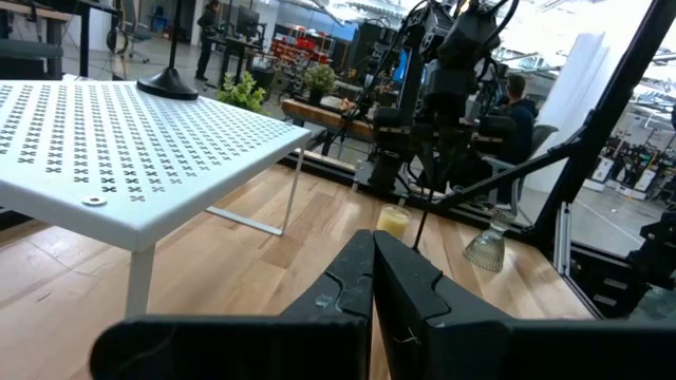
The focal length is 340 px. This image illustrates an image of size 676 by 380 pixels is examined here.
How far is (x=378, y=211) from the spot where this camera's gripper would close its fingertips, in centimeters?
56.5

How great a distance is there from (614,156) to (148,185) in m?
4.42

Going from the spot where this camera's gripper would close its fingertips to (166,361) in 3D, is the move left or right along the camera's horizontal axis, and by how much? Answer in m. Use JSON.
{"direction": "left", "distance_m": 0.029}

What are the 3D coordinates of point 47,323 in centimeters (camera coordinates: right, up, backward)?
(-23.4, -10.4, -27.1)

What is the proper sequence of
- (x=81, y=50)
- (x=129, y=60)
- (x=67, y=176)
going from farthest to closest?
(x=129, y=60)
(x=81, y=50)
(x=67, y=176)

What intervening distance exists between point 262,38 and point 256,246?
136.91 inches

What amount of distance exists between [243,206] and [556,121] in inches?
147.03

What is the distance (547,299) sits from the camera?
543mm

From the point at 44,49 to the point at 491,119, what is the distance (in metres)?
2.82

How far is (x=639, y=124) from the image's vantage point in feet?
11.00

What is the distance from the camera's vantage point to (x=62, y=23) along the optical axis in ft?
7.63

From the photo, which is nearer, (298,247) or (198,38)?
(298,247)

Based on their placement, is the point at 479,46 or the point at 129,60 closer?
the point at 479,46

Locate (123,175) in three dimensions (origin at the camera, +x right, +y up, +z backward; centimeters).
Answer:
(-12.8, 1.0, -20.1)

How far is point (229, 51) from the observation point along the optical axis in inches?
133.89

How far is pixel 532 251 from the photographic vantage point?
72.0 centimetres

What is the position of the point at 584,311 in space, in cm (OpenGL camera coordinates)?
(38.7, -18.9, -53.7)

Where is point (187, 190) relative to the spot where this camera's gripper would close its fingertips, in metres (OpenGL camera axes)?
(-0.102, 0.020, -0.095)

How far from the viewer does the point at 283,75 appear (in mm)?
2557

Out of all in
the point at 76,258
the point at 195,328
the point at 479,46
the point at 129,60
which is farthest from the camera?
the point at 129,60

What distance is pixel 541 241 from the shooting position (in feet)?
2.51

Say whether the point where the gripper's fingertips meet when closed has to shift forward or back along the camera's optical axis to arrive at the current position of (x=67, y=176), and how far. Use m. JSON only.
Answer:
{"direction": "forward", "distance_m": 0.073}

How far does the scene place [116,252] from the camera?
367mm

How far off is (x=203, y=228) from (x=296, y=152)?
1.312ft

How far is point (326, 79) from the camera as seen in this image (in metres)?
1.63

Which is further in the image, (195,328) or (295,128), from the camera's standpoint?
(295,128)

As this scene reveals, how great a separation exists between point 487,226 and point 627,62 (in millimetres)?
407
